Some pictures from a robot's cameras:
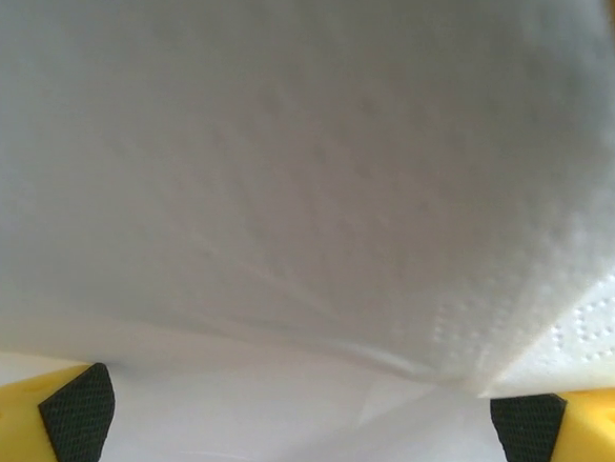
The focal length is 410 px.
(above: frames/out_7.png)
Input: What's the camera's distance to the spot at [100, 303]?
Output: 9 centimetres.
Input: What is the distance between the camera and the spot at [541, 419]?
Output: 8 centimetres.
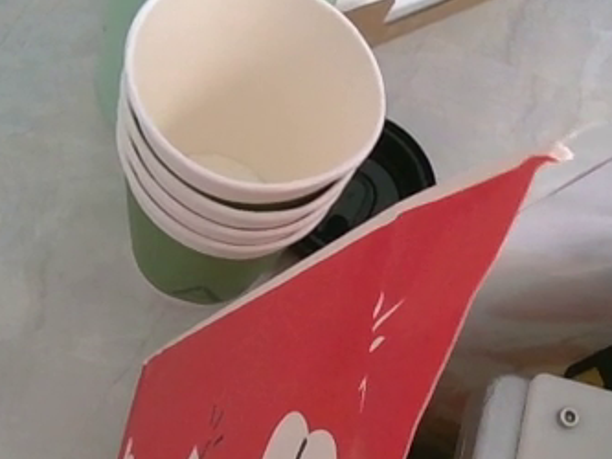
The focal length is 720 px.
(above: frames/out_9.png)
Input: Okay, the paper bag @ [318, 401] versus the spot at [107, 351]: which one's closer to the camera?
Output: The paper bag @ [318, 401].
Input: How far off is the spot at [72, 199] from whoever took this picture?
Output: 38 centimetres.
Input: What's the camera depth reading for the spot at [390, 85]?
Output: 47 centimetres.
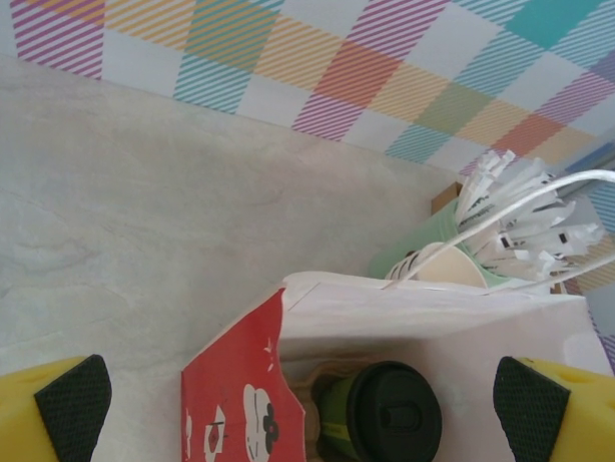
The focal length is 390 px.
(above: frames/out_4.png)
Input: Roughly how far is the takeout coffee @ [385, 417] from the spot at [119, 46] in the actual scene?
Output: 48 centimetres.
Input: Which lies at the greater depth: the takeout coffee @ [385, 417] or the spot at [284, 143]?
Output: The spot at [284, 143].
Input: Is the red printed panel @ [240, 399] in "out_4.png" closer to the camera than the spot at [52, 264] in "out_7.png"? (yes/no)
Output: No.
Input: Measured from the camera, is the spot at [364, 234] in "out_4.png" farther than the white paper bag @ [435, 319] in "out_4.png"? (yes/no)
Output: Yes.
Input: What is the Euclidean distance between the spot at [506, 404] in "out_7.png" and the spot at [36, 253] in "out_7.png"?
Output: 10 centimetres.
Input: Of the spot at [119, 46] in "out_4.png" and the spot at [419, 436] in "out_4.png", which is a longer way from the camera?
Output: The spot at [119, 46] in "out_4.png".
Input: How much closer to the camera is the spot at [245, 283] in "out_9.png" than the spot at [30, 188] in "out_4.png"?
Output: 5 centimetres.
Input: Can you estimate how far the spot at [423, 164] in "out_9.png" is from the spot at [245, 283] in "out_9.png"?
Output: 13 centimetres.
